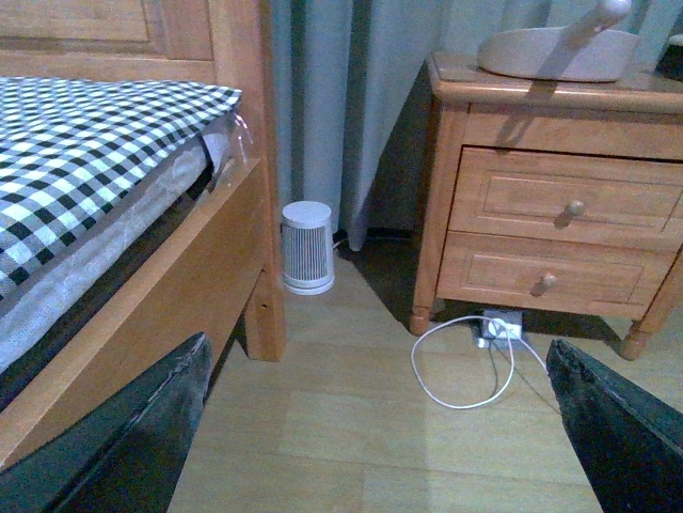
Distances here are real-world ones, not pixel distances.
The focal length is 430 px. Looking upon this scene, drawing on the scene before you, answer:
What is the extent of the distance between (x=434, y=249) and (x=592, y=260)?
0.269m

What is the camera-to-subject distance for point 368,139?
0.984m

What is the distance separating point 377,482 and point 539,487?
0.244m

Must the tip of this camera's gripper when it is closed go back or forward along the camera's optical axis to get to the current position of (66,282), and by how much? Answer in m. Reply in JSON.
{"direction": "forward", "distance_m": 0.167}

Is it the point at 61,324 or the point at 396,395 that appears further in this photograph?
the point at 396,395

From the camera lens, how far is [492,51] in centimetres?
66.7

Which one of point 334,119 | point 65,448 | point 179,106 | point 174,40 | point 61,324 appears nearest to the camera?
point 65,448

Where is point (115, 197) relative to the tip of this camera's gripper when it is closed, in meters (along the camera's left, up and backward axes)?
(0.169, 0.067, -0.199)

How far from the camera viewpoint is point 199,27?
1.695 feet

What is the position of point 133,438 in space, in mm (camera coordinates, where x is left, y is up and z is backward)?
(35, -29, -70)

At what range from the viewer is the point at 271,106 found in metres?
0.609

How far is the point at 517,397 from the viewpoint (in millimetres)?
771

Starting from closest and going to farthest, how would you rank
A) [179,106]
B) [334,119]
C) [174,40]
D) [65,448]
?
1. [65,448]
2. [179,106]
3. [174,40]
4. [334,119]

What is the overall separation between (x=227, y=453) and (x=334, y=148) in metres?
0.674

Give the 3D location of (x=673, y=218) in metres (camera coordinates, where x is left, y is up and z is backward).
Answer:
(-0.524, 0.068, -0.664)

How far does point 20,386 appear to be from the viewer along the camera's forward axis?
24.2 cm

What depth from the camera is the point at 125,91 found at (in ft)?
1.518

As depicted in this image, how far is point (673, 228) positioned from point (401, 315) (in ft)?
1.703

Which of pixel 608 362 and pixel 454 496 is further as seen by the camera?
pixel 608 362

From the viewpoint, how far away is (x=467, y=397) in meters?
0.767

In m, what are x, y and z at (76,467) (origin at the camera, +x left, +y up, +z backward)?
(0.040, -0.031, -0.063)

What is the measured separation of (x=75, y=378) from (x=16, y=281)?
64mm

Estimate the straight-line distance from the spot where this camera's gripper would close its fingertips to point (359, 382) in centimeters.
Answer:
72.5

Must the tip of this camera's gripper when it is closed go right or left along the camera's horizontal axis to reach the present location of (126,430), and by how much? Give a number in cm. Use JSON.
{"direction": "left", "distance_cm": 4.5}

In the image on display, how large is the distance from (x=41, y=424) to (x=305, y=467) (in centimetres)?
50.2

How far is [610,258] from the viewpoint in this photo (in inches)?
28.37

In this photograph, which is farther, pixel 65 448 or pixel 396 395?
pixel 396 395
